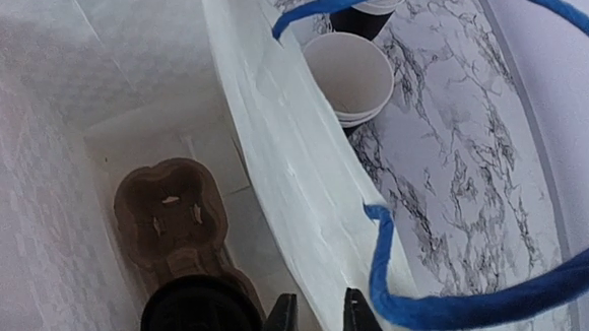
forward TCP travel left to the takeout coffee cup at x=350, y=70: 11.2 inches.
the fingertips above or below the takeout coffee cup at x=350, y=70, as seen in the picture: Below.
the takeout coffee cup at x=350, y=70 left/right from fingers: Right: 1.4 inches.
